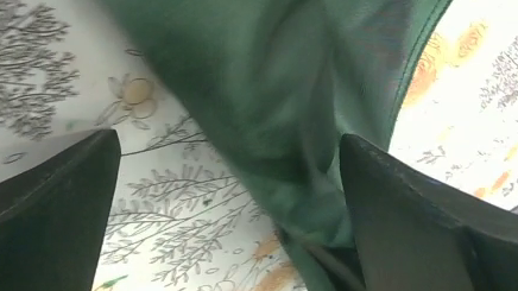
From the end effector fingertips to the cloth at (284, 17) it is 0.047 m.
